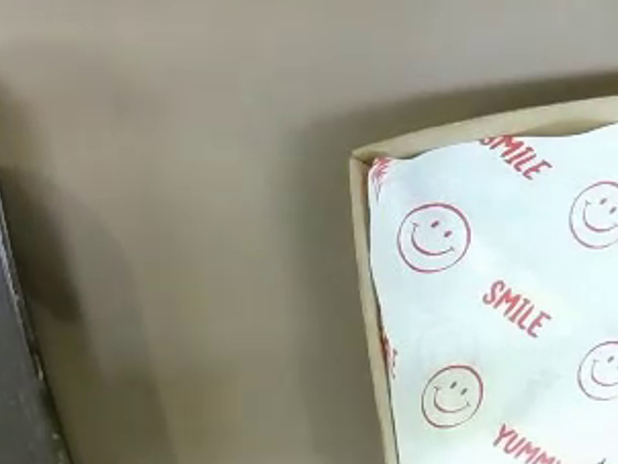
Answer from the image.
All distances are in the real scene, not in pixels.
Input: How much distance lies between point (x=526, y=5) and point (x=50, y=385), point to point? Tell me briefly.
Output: Roughly 15.8cm in a straight line.
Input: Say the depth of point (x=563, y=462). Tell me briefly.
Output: Estimated at 19.4cm.
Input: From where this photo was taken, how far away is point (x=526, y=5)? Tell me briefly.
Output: 17.0cm or so.
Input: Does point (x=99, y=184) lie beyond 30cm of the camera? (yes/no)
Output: no
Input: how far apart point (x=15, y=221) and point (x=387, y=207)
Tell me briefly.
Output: 9.6cm or so.
